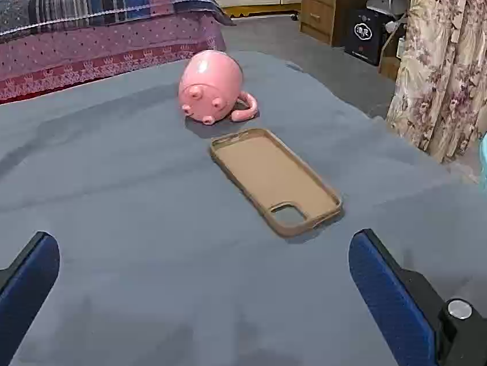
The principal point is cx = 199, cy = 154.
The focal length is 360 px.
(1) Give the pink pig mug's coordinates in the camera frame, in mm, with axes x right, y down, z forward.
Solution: [14, -69, 419]
